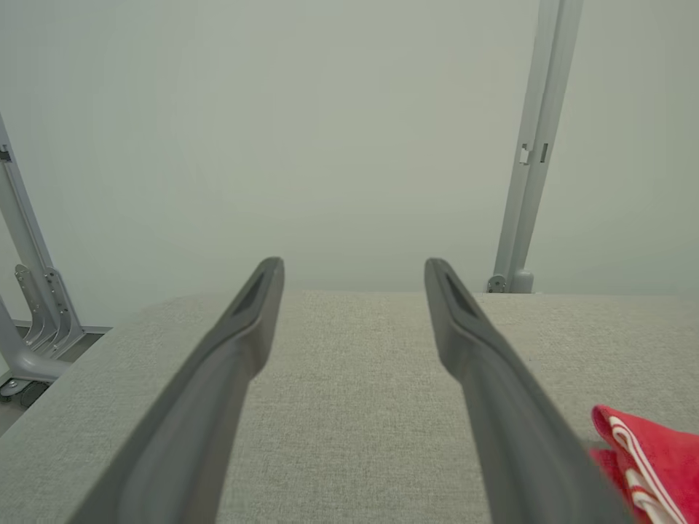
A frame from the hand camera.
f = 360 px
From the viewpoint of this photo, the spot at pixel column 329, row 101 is 60.5 cm away.
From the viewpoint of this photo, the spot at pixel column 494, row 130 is 61.6 cm away.
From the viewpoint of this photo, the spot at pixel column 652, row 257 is 71.5 cm away.
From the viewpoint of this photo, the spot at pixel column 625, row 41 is 55.2 cm away.
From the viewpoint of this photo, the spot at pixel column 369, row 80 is 58.8 cm away.
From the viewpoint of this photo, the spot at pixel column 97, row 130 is 63.7 cm away.
